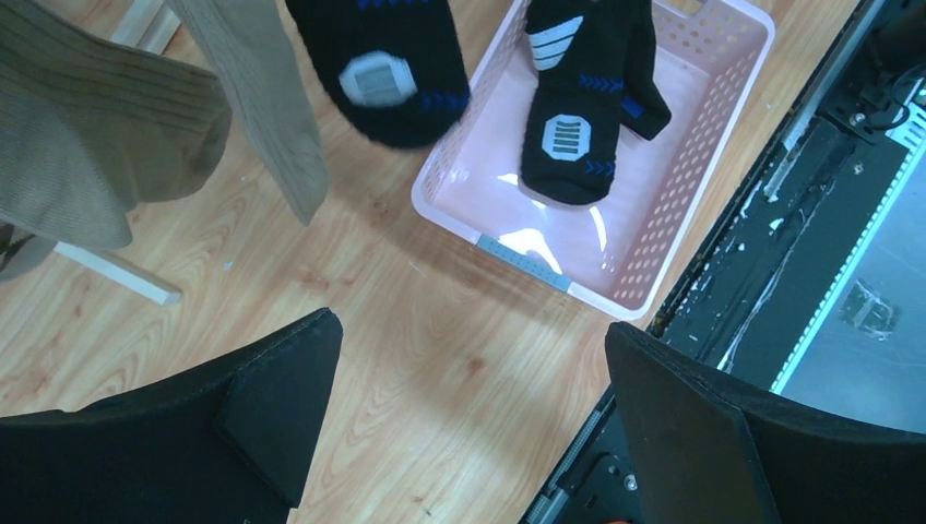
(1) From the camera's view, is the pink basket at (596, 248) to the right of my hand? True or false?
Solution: True.
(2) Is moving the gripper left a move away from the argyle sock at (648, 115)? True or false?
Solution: True.
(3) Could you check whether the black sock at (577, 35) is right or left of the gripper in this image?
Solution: Right.
